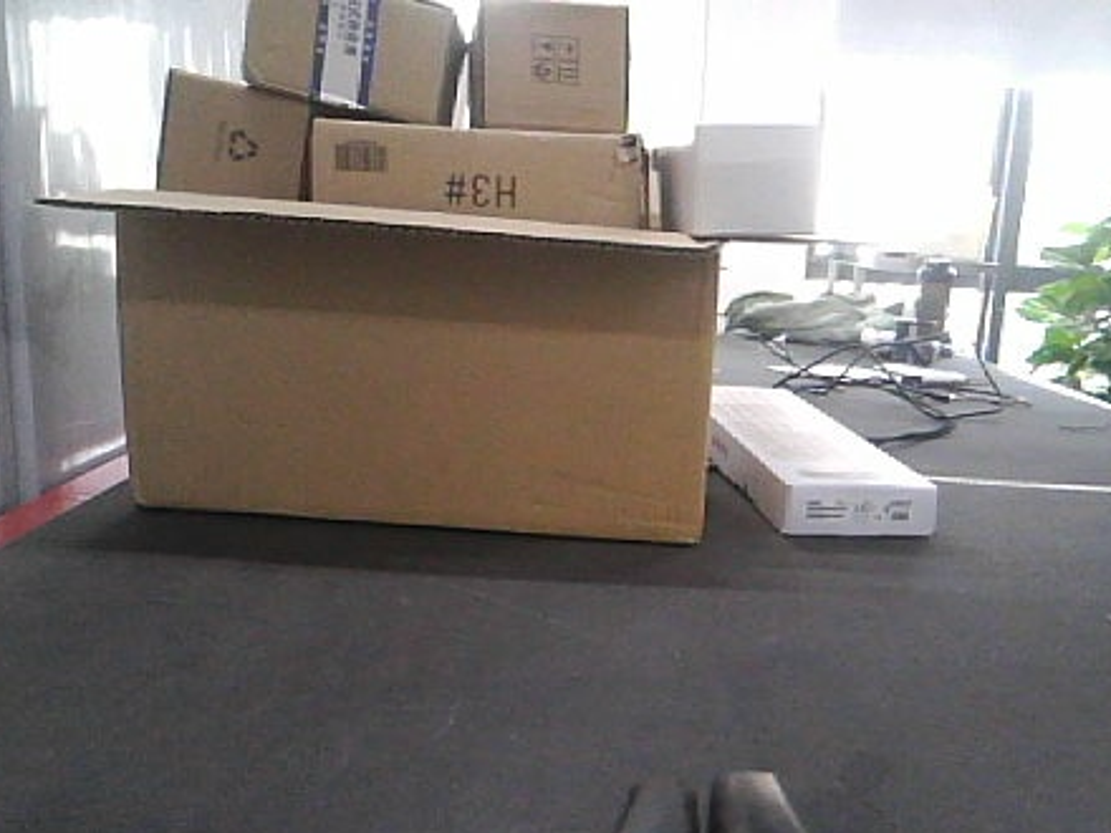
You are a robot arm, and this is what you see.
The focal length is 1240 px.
Physically, the big cardboard box located at 364,364 is about 43.9 centimeters in length.
